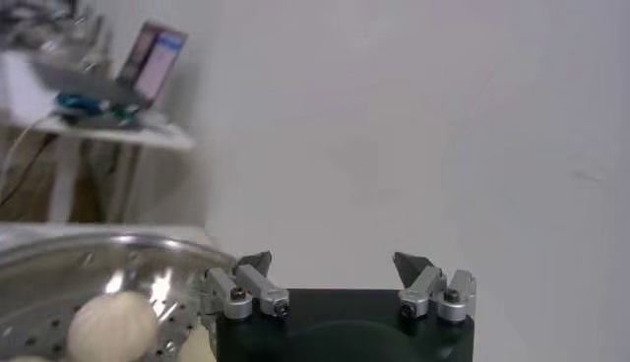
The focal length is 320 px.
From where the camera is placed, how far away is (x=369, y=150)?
1.643 ft

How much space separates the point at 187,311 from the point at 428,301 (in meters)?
0.33

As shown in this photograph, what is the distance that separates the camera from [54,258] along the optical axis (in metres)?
0.32

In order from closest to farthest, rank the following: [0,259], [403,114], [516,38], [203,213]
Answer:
[0,259]
[516,38]
[403,114]
[203,213]

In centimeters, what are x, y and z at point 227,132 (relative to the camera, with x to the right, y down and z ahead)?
(-24.5, -13.5, 87.0)

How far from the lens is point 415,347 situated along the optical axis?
12.6 cm

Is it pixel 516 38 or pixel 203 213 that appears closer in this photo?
pixel 516 38

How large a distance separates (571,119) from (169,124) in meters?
0.93

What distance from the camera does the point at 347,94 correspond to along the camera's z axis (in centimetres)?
55.1

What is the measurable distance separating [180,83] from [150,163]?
15.86 inches

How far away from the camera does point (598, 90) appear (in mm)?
302

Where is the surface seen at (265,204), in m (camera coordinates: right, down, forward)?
(-0.115, 0.047, 0.697)

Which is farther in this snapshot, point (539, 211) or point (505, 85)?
point (505, 85)

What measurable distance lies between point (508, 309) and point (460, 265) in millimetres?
64

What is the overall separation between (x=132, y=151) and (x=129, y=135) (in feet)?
3.13

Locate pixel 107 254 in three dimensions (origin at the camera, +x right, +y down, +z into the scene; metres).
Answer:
(-0.240, 0.082, 0.363)

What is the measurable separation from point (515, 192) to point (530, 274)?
85 millimetres

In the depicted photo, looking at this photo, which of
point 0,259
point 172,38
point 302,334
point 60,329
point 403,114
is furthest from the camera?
point 172,38

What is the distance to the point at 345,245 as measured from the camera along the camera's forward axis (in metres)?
0.52

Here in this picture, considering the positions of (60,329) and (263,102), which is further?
(263,102)

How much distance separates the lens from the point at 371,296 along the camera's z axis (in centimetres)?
16.1

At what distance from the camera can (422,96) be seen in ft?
1.45

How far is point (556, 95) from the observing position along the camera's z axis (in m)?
0.33
